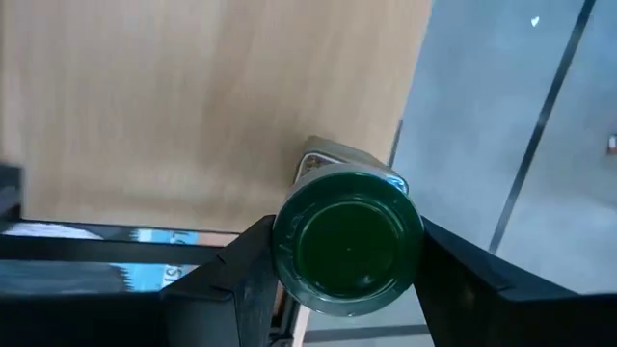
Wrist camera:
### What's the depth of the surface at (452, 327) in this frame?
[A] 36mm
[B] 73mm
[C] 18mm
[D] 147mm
B

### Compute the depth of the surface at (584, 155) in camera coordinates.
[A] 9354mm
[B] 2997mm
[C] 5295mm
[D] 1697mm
D

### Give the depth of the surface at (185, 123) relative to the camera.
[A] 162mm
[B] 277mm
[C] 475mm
A

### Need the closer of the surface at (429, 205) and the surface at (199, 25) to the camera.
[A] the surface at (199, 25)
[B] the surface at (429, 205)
A

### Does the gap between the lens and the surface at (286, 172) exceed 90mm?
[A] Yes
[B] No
A

